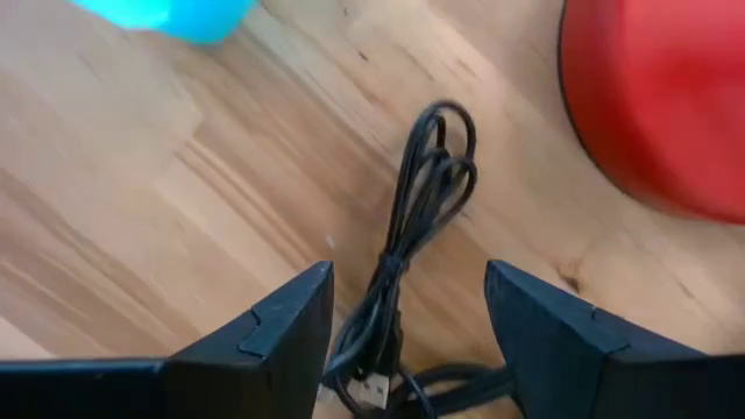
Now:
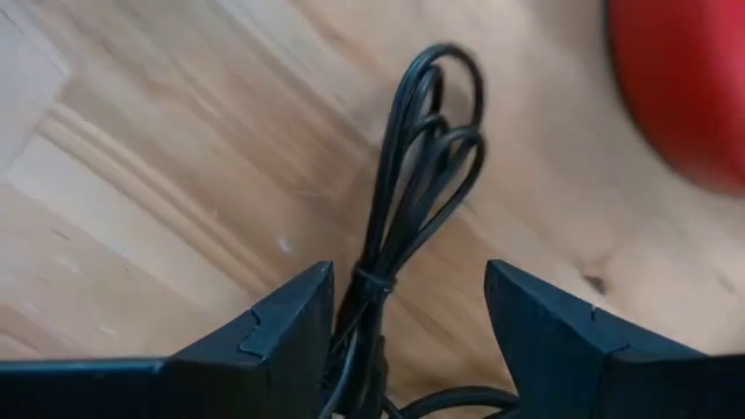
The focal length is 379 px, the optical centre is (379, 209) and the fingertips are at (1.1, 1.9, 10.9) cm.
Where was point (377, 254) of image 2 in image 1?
[396, 244]
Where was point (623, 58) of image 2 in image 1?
[574, 111]
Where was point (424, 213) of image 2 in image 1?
[432, 217]
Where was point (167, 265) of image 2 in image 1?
[245, 252]
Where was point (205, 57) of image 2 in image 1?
[286, 109]
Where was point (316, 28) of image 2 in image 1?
[360, 91]
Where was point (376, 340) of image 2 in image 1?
[393, 311]
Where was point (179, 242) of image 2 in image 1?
[256, 235]
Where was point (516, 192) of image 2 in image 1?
[504, 208]
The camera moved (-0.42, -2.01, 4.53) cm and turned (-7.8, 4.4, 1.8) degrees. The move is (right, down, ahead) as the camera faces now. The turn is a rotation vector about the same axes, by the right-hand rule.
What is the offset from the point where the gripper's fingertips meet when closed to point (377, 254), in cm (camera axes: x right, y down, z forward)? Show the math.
Same point in image 1: (396, 244)
Lens distortion: small
With the camera's turn undone = (396, 244) rotated by (7.8, -4.4, -1.8) degrees = (367, 192)
Shift in y = 192 - 254 = -62 px
Pixels from centre = 192 - 209 = -17 px
Depth = (focal length * move down - pixels from centre * move ahead) / shift = (379 * (-2.01) - (-17) * 4.53) / (-62) = (-761.79 - (-77.01)) / (-62) = -684.78 / (-62) = 11.0 cm
Right of the camera = (x - centre x) * depth / focal length = (377 - 379) * 11.0 / 379 = -0.1 cm
Down from the camera = (y - centre y) * depth / focal length = (254 - 209) * 11.0 / 379 = 1.3 cm
Offset = (right, down, depth) - fingertips = (-0.1, 1.3, 11.0) - (1.1, 1.9, 10.9) = (-1.2, -0.6, 0.1) cm
Between the fingers? yes
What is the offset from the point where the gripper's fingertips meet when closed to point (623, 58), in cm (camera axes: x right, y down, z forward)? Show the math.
Same point in image 1: (574, 111)
Lens distortion: small
With the camera's turn undone = (574, 111) rotated by (7.8, -4.4, -1.8) degrees = (543, 52)
Shift in x = 543 - 623 = -80 px
Pixels from centre = 543 - 379 = 164 px
Depth = (focal length * move right - pixels from centre * move ahead) / shift = (379 * (-0.42) - 164 * 4.53) / (-80) = (-159.18 - 742.92) / (-80) = -902.1 / (-80) = 11.3 cm
Right of the camera: about 7.4 cm
Down from the camera: about -4.6 cm
Offset = (right, down, depth) - fingertips = (7.4, -4.6, 11.3) - (1.1, 1.9, 10.9) = (6.3, -6.5, 0.4) cm
Between the fingers? no
